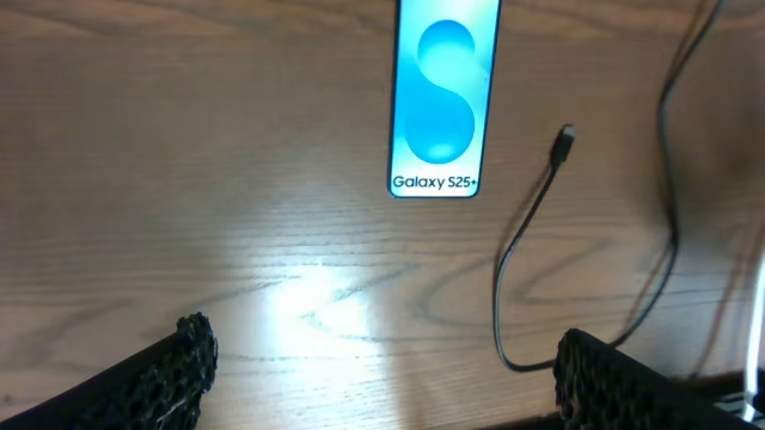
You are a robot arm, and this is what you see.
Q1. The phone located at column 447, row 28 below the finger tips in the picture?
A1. no

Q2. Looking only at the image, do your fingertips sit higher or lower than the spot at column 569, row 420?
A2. higher

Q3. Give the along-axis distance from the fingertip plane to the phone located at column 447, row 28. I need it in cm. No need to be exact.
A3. 23 cm

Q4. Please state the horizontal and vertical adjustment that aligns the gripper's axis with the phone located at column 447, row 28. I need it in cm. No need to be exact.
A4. 4 cm right, then 7 cm up

